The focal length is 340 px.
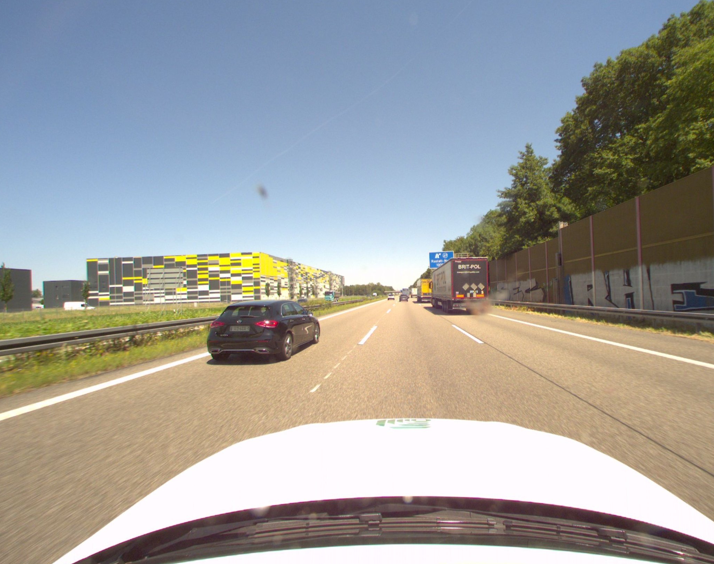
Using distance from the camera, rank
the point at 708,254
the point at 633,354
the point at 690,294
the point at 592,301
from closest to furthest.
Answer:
1. the point at 633,354
2. the point at 708,254
3. the point at 690,294
4. the point at 592,301

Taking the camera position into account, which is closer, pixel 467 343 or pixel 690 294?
pixel 467 343

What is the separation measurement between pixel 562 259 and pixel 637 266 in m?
7.86

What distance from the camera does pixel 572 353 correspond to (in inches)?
301

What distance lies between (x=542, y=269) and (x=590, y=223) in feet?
36.7

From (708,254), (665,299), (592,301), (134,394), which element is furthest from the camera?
(592,301)

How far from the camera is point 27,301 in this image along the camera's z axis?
82.0m

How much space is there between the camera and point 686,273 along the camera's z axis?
39.6 feet

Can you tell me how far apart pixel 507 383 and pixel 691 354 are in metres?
5.45

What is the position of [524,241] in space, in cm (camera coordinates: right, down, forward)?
(1878, -438, 3558)

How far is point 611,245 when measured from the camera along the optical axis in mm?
16894

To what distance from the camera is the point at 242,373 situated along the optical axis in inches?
236

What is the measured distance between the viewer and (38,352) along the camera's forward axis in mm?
8466

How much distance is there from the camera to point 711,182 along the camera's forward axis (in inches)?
433

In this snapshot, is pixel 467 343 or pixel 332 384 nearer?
pixel 332 384

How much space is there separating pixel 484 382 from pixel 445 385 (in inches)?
29.7

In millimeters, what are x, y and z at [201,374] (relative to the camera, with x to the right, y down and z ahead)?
(-2968, 1798, 7009)

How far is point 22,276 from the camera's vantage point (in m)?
81.4

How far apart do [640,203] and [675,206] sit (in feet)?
7.04

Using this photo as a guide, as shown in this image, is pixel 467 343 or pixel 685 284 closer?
pixel 467 343

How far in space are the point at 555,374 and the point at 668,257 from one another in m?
12.4

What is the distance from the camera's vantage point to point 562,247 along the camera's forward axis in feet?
73.7

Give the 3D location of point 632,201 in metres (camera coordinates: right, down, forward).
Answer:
(13.66, -3.94, 15.23)
